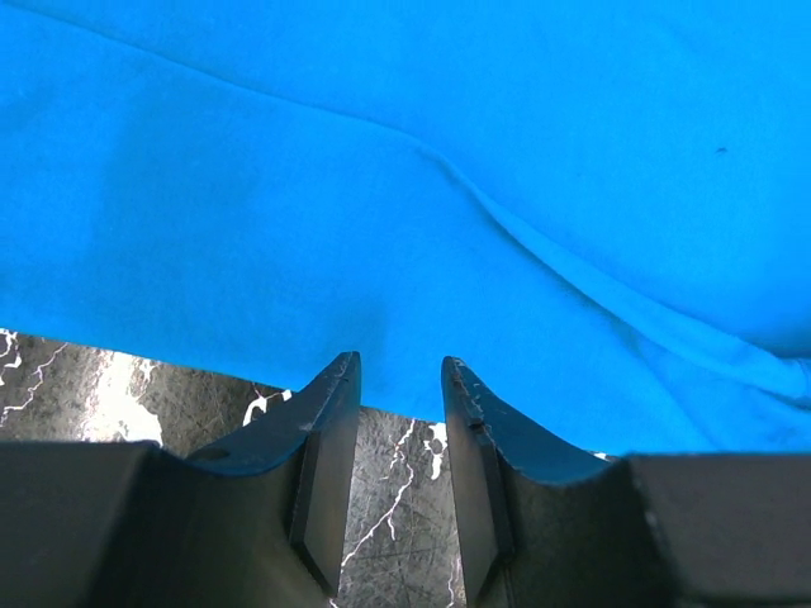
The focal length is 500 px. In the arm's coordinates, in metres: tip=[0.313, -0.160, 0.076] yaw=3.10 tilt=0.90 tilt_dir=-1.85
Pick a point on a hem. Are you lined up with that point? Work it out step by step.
Hem: pixel (382, 403)
Where the gripper would land if it went straight down: (361, 353)
Gap right in the picture ≈ 0.010 m
Gap up in the picture ≈ -0.022 m
Picture right, in the arm's axes = (cos(yaw), sin(yaw)) = (cos(3.10), sin(3.10)) = (-0.999, 0.042)
Picture up, in the arm's axes = (-sin(yaw), cos(yaw)) = (-0.042, -0.999)
Move = gap right × picture right + gap up × picture up = 0.010 × (-0.999, 0.042) + (-0.022) × (-0.042, -0.999) = (-0.009, 0.022) m
Goal = tip + move = (0.313, -0.160) + (-0.009, 0.022) = (0.304, -0.138) m
Length of the move = √((-0.009)² + 0.022²) = 0.024 m
Lined up (within 0.02 m)? 0.024 ≥ 0.02, so no
